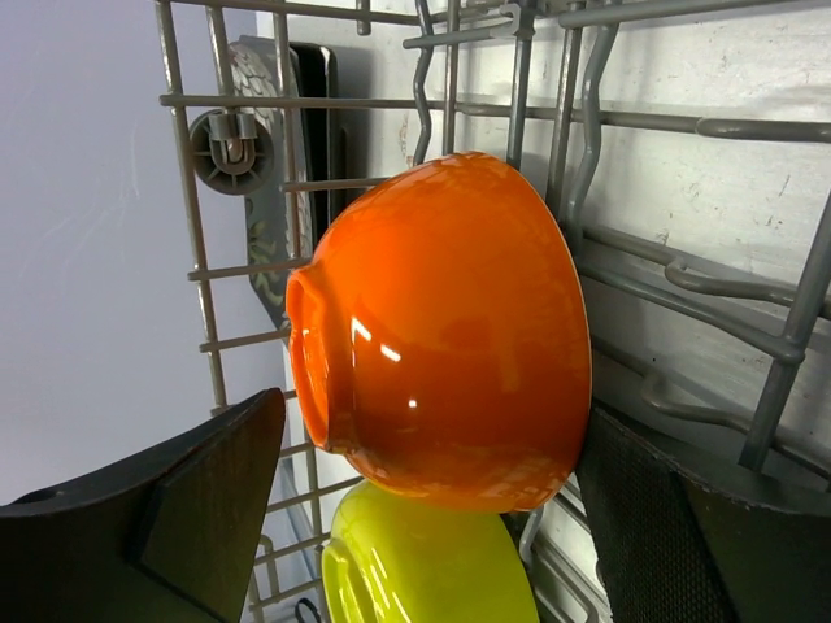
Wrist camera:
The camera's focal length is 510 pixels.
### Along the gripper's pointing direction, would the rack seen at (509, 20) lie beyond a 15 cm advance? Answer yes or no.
no

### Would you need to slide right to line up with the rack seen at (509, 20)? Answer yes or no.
yes

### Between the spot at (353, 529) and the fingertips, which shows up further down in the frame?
The spot at (353, 529) is further down in the frame.

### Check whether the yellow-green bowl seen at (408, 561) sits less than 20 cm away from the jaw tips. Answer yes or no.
yes

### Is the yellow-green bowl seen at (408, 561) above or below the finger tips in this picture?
In the picture, the yellow-green bowl seen at (408, 561) is below the finger tips.

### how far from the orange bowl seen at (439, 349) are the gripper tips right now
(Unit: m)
Distance from the claw tips to the orange bowl seen at (439, 349) is estimated at 0.041 m.

